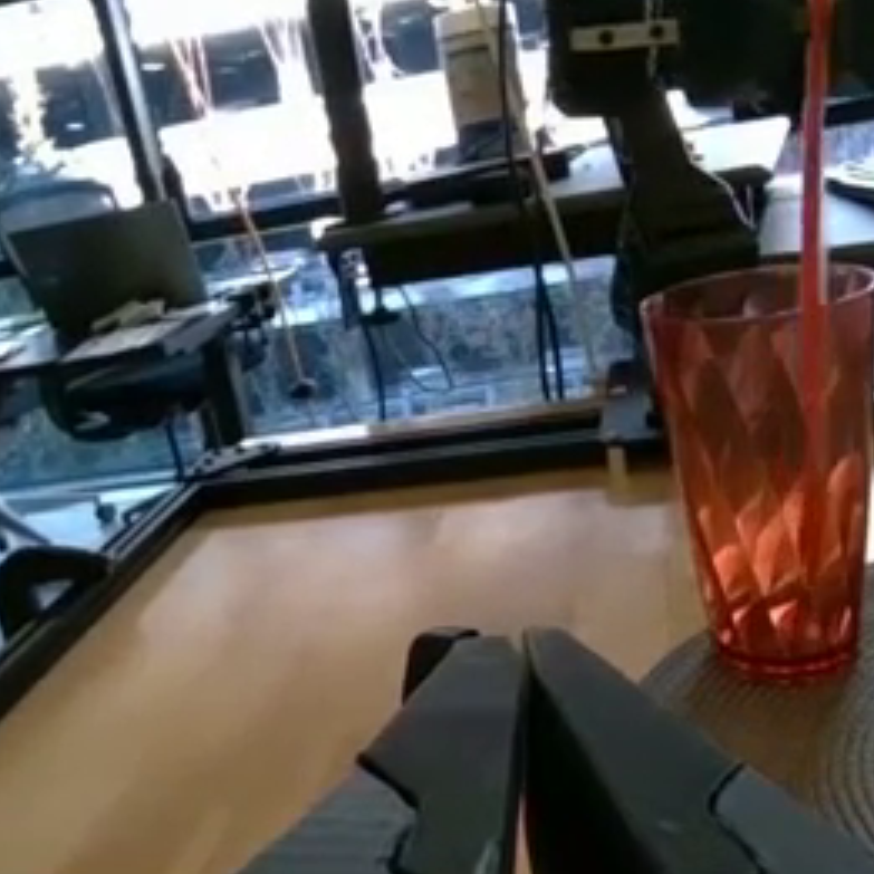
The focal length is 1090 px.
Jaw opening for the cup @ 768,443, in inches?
About 2.9 in across.
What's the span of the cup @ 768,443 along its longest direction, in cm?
17.7 cm end to end.
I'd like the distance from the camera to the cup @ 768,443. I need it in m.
Roughly 0.420 m from the viewpoint.
